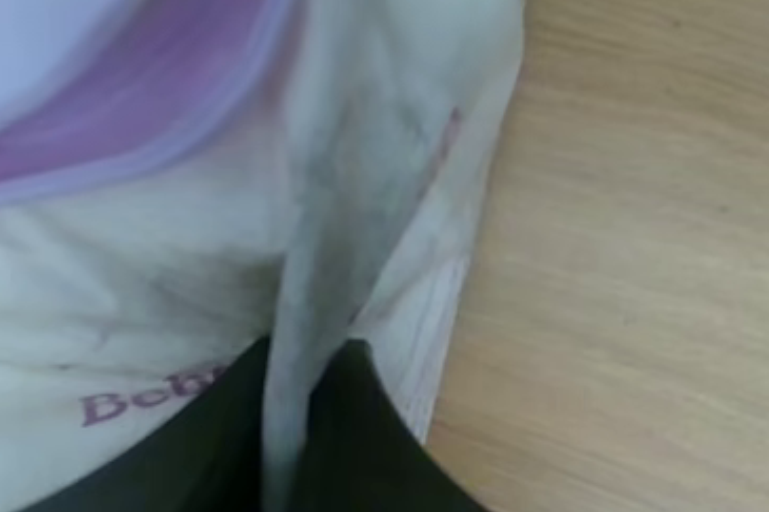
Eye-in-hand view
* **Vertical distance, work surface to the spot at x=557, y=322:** 0.0 inches.
